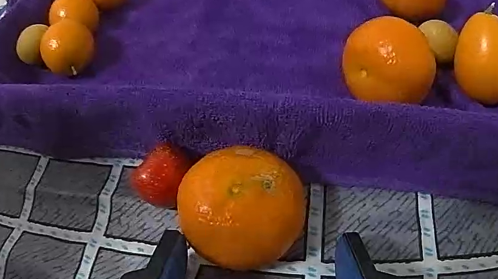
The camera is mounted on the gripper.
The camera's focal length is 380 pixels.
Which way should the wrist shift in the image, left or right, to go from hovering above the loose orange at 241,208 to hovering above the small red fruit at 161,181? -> Left
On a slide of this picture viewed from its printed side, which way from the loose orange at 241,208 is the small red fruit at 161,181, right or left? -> Left
